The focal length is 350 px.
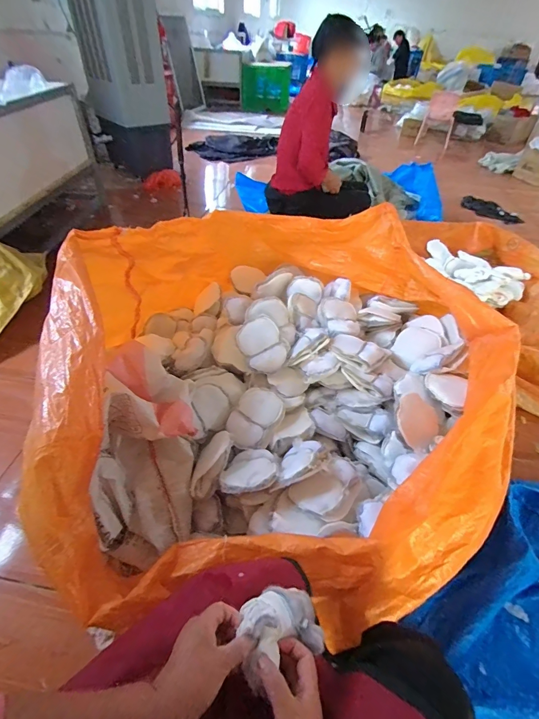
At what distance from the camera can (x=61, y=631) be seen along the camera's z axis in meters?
0.77

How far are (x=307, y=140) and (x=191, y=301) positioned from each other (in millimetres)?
843

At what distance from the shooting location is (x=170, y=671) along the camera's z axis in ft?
1.19

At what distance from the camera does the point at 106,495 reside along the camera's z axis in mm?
736

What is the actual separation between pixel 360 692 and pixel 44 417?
0.63 m

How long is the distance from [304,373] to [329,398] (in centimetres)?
11.3

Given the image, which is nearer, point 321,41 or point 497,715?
point 497,715

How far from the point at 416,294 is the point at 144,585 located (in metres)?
1.12

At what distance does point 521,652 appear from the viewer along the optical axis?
783 mm

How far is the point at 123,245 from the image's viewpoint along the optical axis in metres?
0.97

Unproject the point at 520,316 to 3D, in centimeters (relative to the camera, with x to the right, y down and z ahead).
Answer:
(112.4, -19.4, 154.5)

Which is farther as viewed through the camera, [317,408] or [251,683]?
[317,408]

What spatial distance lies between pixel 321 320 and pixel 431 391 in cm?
41.1

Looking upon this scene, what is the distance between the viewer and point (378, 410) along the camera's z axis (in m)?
1.01

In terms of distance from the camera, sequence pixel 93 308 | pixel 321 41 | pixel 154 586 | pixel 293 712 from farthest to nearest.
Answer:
pixel 321 41
pixel 93 308
pixel 154 586
pixel 293 712

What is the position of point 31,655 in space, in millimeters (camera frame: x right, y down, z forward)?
(-508, 632, 739)

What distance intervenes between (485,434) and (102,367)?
2.687ft

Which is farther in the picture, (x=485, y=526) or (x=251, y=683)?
(x=485, y=526)

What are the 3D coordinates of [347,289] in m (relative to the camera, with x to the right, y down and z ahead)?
(0.288, -0.260, 1.281)

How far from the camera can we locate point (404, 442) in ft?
2.77

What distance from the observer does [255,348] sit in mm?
1011

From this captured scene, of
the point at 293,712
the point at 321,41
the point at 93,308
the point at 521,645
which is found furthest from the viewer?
the point at 321,41

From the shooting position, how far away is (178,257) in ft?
3.86
